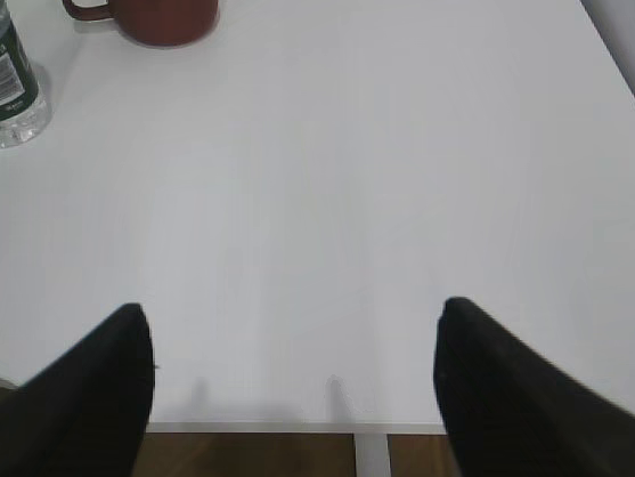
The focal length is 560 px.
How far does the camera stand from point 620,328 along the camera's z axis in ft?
1.018

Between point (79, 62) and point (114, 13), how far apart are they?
45mm

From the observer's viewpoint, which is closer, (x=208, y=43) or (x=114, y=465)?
(x=114, y=465)

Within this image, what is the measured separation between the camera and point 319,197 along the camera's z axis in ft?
1.151

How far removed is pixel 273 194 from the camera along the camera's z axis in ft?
1.148

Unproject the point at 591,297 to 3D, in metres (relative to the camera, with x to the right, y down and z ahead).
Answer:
(0.153, 0.033, 0.321)

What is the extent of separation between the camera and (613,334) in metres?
0.308

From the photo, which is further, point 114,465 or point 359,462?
point 359,462

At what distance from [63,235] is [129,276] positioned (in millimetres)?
51

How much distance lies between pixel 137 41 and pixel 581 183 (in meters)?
0.338

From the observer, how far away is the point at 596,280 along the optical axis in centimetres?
32.7

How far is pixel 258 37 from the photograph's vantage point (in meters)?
0.443

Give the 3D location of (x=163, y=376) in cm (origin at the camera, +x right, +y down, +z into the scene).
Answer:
(-7.6, 6.8, 27.8)

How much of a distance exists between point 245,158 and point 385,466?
0.205 m

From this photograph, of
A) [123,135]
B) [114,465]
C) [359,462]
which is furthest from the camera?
[123,135]

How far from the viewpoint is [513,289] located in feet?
1.051

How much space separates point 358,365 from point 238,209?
121 millimetres

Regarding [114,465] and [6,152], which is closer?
[114,465]

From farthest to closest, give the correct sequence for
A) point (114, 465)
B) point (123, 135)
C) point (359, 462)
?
point (123, 135), point (359, 462), point (114, 465)

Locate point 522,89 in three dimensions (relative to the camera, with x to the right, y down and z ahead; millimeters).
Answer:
(153, -111, 422)

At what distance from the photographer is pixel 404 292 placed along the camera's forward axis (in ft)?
1.032

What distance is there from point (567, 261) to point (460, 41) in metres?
0.212

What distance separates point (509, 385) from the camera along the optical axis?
3.47 inches
